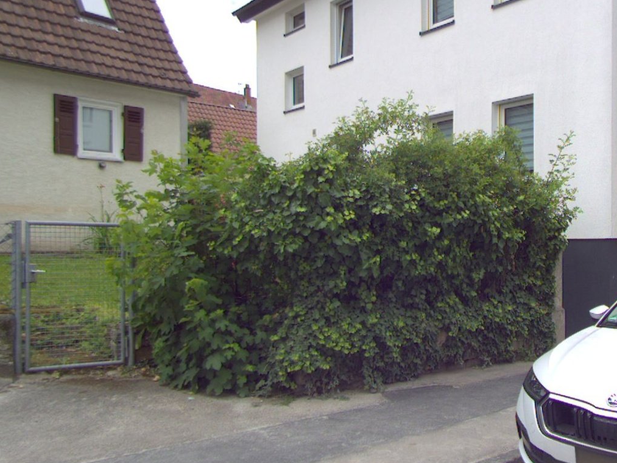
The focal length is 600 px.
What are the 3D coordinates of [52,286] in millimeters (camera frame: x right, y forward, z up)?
(-3493, 8868, -728)

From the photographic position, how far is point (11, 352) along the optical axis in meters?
6.19

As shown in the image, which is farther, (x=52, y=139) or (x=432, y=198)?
(x=52, y=139)

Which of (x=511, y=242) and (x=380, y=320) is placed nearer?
(x=380, y=320)

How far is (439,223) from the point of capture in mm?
6304

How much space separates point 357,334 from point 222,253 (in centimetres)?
154

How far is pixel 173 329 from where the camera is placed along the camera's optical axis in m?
6.66

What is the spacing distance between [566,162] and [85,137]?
961 cm

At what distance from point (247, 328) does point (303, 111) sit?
363 inches

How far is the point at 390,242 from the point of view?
6.22m

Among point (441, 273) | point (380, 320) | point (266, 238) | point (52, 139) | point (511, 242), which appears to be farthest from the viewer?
point (52, 139)

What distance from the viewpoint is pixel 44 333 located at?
723cm

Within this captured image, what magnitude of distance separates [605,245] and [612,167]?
3.62 ft

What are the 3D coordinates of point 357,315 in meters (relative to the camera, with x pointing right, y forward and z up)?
(0.51, 6.09, -0.82)

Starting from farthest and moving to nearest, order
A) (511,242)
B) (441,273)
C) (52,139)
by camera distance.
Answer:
1. (52,139)
2. (511,242)
3. (441,273)

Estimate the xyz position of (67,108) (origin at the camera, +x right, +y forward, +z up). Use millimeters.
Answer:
(-4703, 12730, 2332)

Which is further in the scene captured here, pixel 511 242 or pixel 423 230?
pixel 511 242

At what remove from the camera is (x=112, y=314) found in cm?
751

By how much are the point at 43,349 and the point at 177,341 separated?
4.97ft

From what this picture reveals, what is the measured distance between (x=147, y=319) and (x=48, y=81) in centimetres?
772

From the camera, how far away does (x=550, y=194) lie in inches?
304

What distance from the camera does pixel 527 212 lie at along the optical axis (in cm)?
739

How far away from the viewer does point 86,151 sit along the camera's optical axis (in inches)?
517
